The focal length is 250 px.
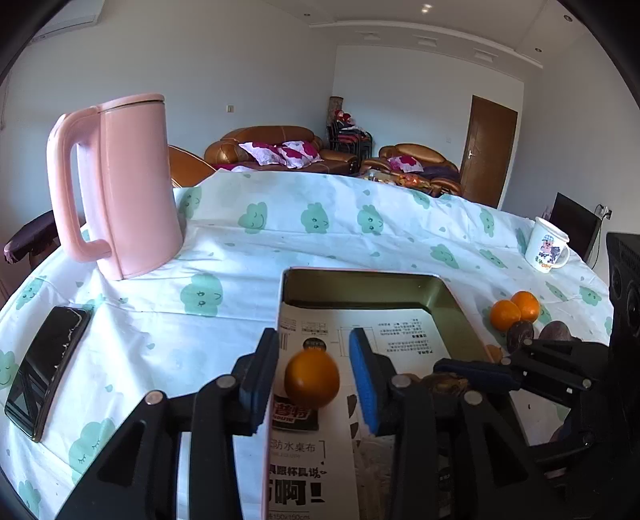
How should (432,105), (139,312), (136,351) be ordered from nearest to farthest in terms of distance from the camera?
1. (136,351)
2. (139,312)
3. (432,105)

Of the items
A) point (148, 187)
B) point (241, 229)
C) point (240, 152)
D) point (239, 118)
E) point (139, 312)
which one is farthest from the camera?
point (239, 118)

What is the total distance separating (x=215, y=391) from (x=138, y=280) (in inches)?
9.40

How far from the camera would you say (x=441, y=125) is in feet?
10.51

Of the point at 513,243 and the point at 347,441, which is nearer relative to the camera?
the point at 347,441

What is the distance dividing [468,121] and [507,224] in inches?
162.90

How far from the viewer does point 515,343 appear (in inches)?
6.99

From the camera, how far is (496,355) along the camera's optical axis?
16.4 centimetres

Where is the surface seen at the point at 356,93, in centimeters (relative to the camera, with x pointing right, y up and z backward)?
(80.5, 336.3, -361.6)

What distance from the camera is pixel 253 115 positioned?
101.87 inches

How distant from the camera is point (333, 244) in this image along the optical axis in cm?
34.2

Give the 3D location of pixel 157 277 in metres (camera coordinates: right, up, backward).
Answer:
(-0.180, -0.004, -0.242)

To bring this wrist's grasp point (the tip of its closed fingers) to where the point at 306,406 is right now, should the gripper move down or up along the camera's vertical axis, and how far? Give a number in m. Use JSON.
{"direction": "down", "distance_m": 0.038}

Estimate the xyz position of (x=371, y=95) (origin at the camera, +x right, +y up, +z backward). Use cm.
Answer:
(105.9, 327.2, -351.1)

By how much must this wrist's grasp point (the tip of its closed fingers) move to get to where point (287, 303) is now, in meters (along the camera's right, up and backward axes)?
(-0.023, 0.008, -0.093)

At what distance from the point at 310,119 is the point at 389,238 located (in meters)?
4.11

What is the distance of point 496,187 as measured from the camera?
3217 mm

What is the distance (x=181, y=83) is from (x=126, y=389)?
106.66 inches

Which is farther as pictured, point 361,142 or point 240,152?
point 361,142

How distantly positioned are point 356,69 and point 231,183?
4.83 metres

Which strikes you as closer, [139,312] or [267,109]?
[139,312]

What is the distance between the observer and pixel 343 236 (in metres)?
0.36

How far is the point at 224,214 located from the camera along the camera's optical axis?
36.0cm

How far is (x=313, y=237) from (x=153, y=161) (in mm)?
242

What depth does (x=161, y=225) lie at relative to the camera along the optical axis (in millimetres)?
259

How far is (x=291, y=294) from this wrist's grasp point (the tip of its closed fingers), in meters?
0.09

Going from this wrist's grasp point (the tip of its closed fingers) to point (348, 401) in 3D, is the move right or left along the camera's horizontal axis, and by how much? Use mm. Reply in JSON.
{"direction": "right", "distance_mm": 25}
